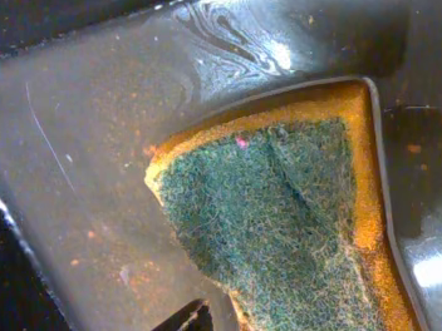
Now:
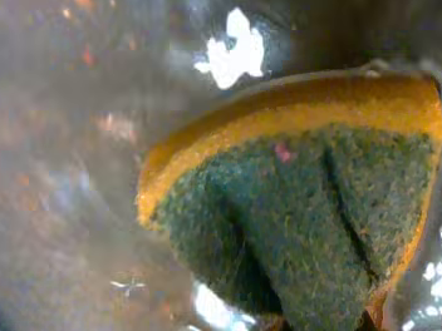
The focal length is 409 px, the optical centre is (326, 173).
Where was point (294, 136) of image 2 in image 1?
moved
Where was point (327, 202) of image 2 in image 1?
moved
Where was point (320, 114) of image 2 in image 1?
moved
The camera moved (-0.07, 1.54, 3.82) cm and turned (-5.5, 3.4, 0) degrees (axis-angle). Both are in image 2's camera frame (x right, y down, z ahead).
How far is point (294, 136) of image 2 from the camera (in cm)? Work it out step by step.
Match in image 1: it moved, so can't triangulate
Depth ~ 7.8 cm
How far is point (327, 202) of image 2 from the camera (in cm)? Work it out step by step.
Match in image 1: it moved, so can't triangulate
Depth ~ 8.0 cm
